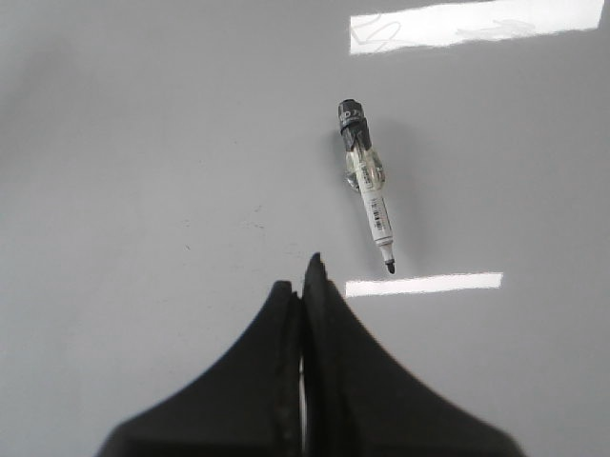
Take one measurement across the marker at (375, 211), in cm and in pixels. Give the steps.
True size ≈ 13.6 cm
Edge pixels: (345, 100), (392, 273)
Size in the image = √((392 − 345)² + (273 − 100)²) = 179 px
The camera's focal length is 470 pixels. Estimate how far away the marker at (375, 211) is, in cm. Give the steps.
Distance = focal length × true size / size in the image = 470 × 13.6 / 179 = 35.7 cm
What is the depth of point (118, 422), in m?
0.351
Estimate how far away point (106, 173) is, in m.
0.394
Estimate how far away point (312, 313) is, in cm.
10.7
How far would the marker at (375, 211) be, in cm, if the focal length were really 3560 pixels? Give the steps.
Distance = focal length × true size / size in the image = 3560 × 13.6 / 179 = 270.5 cm
